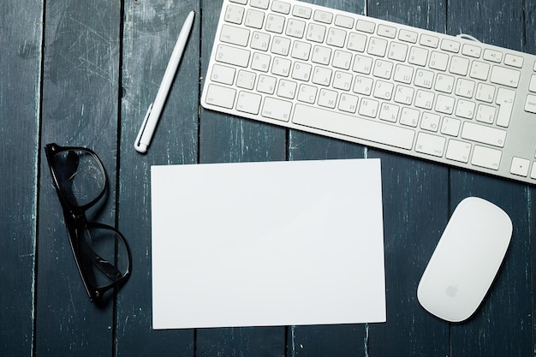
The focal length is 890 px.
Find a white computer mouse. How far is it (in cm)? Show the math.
Position in the image: (465, 260)
Opposite edges: (438, 317), (491, 203)
Size in pixels = √((491 − 438)² + (317 − 203)²) = 126 px
Physical size ≈ 11.2 cm
Depth = focal length × physical size ÷ size in pixels = 890 × 11.2 ÷ 126 = 79.1 cm
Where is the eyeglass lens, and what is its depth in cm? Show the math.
Position in the image: (104, 256)
Opposite edges: (99, 227), (109, 284)
Size in pixels = √((109 − 99)² + (284 − 227)²) = 58 px
Physical size ≈ 5.3 cm
Depth = focal length × physical size ÷ size in pixels = 890 × 5.3 ÷ 58 = 81.3 cm
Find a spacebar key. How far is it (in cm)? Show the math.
Position in the image: (354, 127)
Opposite edges: (294, 113), (413, 140)
Size in pixels = √((413 − 294)² + (140 − 113)²) = 122 px
Physical size ≈ 11.0 cm
Depth = focal length × physical size ÷ size in pixels = 890 × 11.0 ÷ 122 = 80.2 cm
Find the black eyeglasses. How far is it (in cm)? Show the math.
Position in the image: (82, 233)
Opposite edges: (67, 147), (110, 288)
Size in pixels = √((110 − 67)² + (288 − 147)²) = 147 px
Physical size ≈ 13.4 cm
Depth = focal length × physical size ÷ size in pixels = 890 × 13.4 ÷ 147 = 81.1 cm
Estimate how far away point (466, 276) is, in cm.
78.9
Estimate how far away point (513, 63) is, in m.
0.805
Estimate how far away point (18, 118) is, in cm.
82.9
